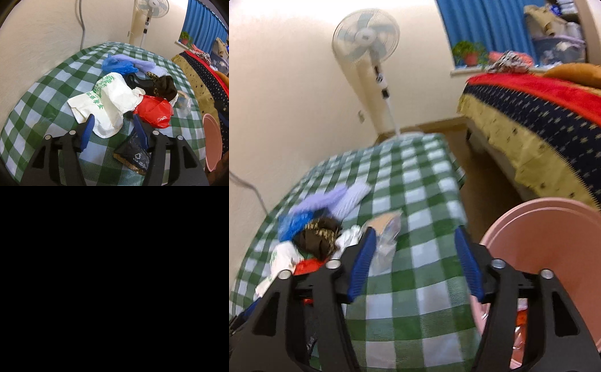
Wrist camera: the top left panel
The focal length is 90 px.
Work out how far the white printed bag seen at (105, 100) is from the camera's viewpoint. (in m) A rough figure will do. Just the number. 0.15
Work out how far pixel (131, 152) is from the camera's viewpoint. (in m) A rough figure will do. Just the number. 0.10
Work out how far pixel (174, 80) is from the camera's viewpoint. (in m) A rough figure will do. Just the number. 0.28
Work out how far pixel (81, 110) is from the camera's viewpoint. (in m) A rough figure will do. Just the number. 0.13
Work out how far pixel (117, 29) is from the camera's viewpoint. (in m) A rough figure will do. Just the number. 0.57
